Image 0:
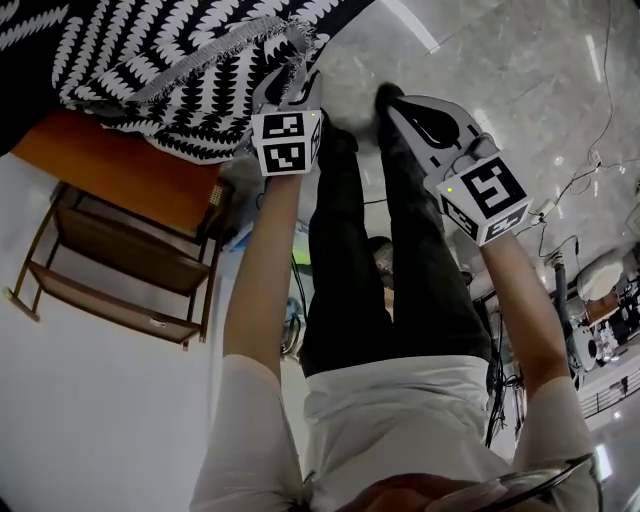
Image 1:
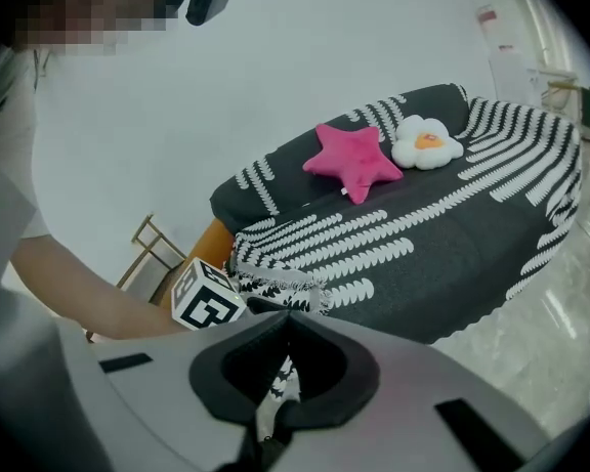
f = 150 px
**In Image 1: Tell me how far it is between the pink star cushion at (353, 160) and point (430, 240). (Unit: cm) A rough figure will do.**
35 cm

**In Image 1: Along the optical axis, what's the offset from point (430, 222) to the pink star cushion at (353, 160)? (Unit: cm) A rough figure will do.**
17 cm

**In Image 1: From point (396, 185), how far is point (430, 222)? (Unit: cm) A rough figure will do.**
22 cm

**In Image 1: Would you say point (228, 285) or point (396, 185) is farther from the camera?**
point (396, 185)

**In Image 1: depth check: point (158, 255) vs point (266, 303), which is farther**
point (158, 255)

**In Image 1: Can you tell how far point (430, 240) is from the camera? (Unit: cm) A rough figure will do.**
29 cm

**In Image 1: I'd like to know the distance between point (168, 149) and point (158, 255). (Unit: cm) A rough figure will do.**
71 cm

